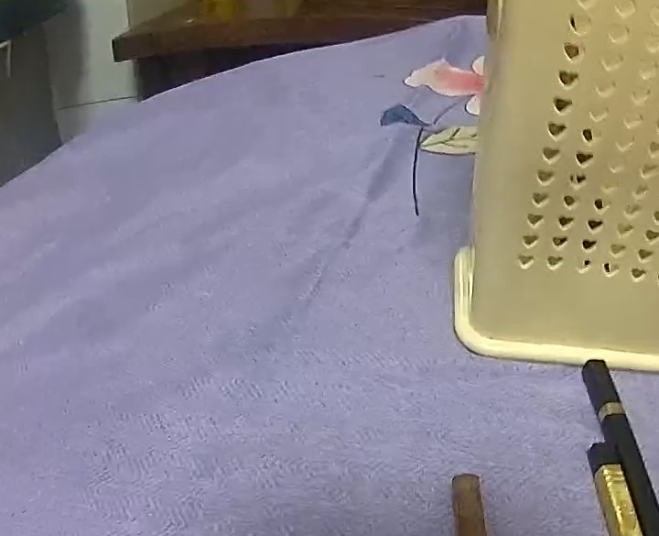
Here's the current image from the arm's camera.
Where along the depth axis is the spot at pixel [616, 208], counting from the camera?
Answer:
14.0 cm
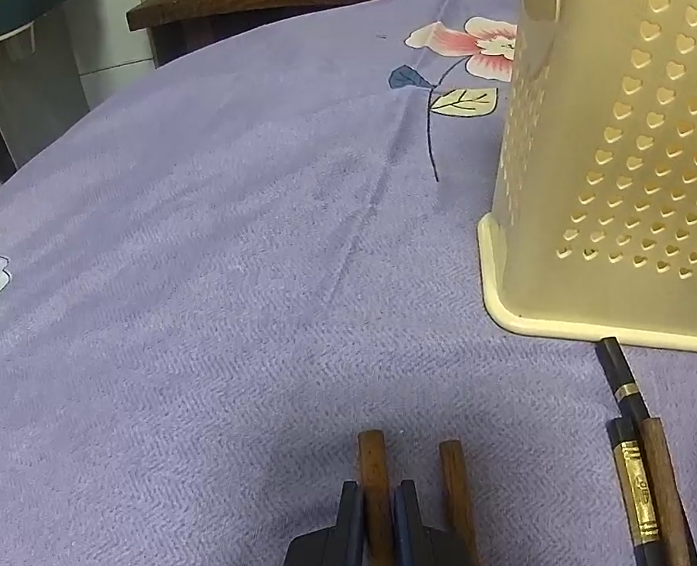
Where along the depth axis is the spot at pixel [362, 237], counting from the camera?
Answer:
18.7 cm
